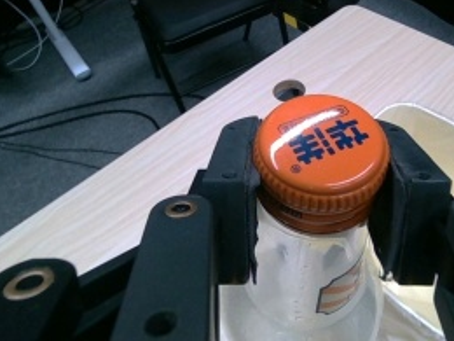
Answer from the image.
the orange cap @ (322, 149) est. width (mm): 29
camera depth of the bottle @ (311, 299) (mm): 97
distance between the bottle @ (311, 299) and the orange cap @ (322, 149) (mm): 41
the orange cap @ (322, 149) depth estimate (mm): 85
